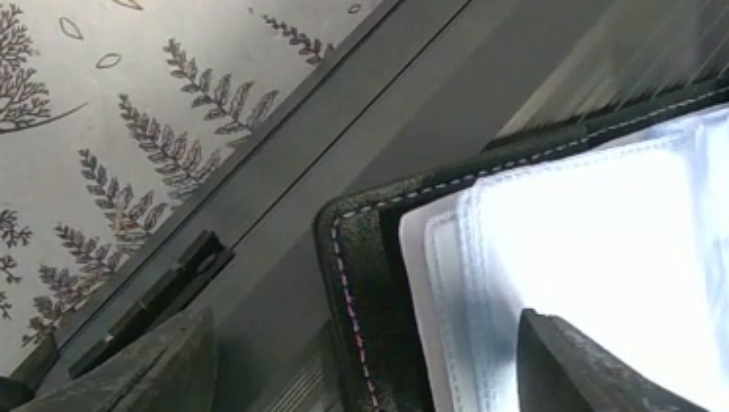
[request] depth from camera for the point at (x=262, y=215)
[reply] Roughly 17.9 centimeters from the viewpoint.
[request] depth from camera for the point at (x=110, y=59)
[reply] Roughly 22.3 centimeters from the viewpoint.
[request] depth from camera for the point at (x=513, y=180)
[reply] Roughly 15.4 centimeters from the viewpoint.
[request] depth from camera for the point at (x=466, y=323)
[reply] Roughly 15.3 centimeters from the viewpoint.
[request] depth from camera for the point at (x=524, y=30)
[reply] Roughly 16.9 centimeters from the viewpoint.
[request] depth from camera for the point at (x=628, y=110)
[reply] Roughly 17.3 centimeters from the viewpoint.
